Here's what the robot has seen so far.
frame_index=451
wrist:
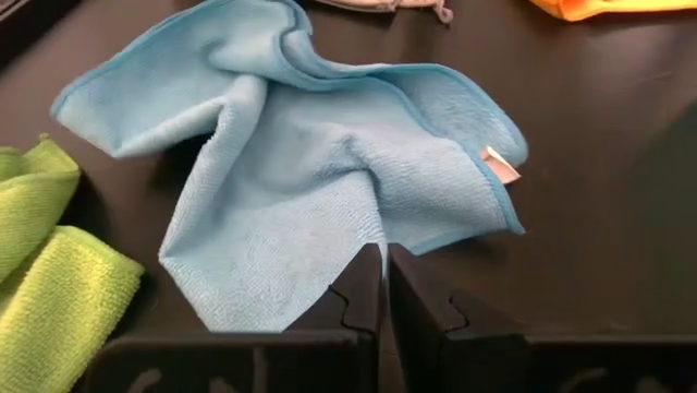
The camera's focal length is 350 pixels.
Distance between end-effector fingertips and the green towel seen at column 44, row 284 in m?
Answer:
0.152 m
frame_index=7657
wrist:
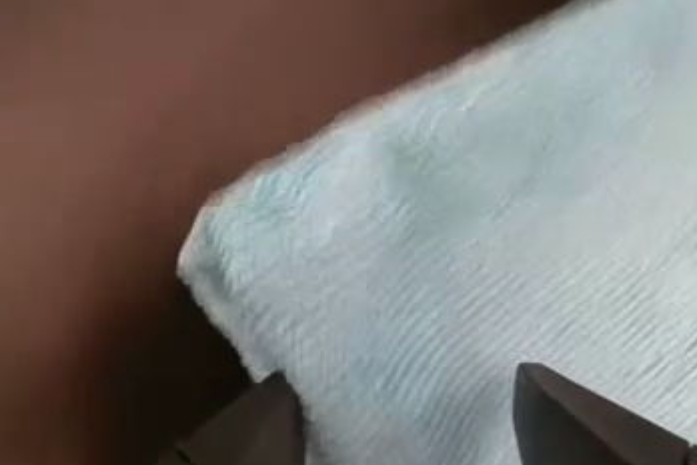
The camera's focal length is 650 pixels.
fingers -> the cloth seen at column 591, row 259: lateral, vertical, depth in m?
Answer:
right 0.036 m / up 0.017 m / forward 0.023 m
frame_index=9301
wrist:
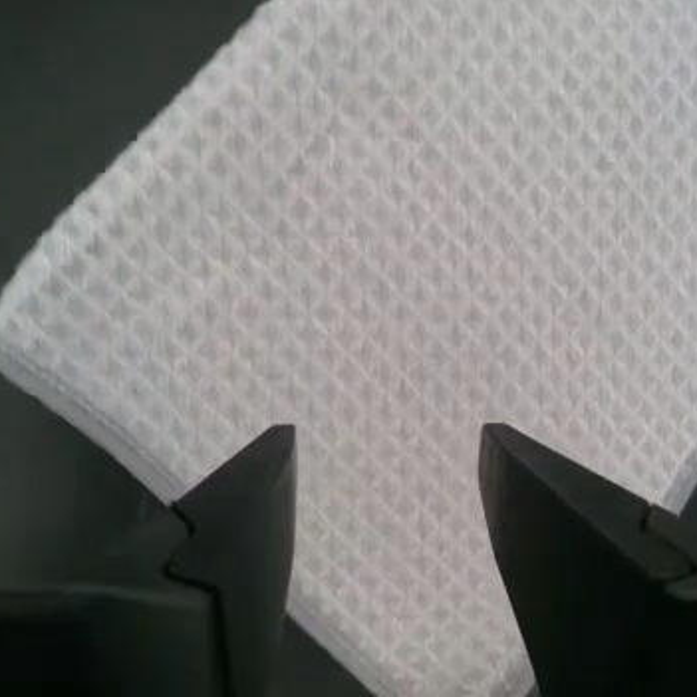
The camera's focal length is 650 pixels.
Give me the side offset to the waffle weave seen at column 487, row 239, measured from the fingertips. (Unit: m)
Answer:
right 0.031 m
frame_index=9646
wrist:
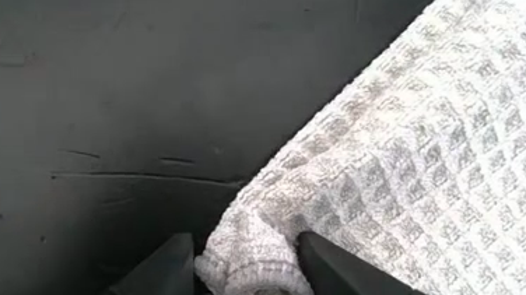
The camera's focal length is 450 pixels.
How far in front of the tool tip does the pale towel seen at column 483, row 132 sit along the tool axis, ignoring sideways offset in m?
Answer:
0.010 m
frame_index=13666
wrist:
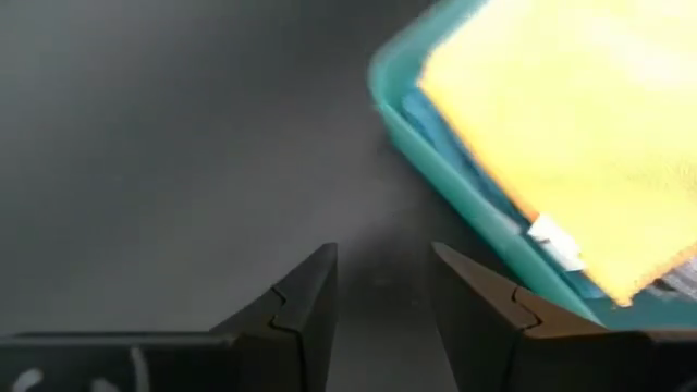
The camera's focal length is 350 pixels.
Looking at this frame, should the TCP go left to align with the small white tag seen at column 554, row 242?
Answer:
no
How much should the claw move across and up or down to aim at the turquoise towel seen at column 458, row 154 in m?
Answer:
right 0.038 m / up 0.020 m
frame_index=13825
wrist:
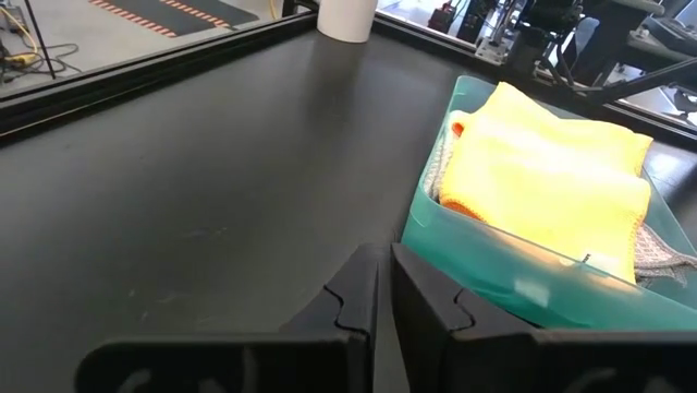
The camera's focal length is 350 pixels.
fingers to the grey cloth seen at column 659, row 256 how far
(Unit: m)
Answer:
0.238 m
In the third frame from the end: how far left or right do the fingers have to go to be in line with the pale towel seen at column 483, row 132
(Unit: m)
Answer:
right 0.057 m
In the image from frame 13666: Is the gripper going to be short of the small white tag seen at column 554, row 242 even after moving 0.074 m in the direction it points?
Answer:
no
